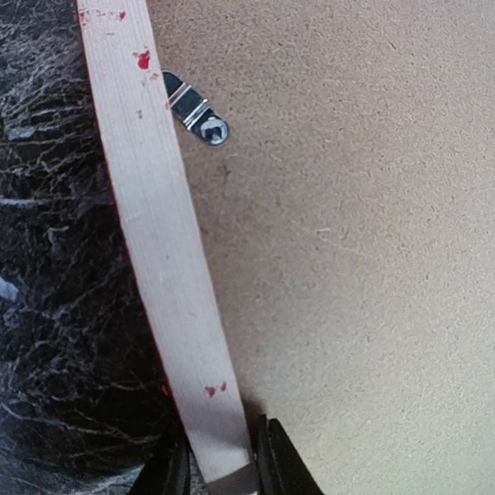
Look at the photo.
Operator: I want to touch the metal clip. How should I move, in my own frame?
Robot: Left by 0.01m; up by 0.09m; forward by 0.03m
